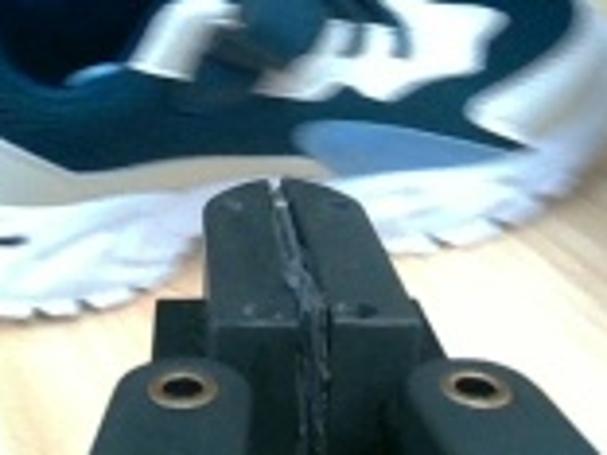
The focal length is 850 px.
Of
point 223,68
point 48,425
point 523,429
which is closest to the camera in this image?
point 523,429

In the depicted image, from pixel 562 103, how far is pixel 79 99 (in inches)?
5.39

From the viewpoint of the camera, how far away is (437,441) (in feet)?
0.21

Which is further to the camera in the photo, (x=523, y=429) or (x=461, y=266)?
(x=461, y=266)

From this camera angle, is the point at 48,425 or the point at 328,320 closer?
the point at 328,320

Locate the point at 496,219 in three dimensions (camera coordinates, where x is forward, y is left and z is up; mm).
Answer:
(262, -57, 3)

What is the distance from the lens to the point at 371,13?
246 millimetres

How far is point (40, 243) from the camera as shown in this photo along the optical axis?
9.55 inches

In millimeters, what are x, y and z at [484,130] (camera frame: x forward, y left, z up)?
(246, -50, 28)

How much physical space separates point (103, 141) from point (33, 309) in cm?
6.6

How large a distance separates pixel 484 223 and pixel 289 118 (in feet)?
0.23

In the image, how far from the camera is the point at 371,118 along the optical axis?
0.23 meters

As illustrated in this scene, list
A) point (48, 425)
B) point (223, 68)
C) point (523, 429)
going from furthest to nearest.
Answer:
1. point (48, 425)
2. point (223, 68)
3. point (523, 429)

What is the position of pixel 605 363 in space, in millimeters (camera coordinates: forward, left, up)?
(231, -77, -35)

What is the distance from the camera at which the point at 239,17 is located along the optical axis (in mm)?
206

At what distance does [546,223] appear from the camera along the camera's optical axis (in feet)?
0.87

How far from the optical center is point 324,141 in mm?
238

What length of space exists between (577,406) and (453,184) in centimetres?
6.9

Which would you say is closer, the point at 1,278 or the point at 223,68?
the point at 223,68

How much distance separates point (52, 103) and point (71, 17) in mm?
36

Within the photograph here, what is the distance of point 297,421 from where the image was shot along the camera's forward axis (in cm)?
7.6

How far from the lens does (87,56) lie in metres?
0.24

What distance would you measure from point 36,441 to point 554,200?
0.17 m
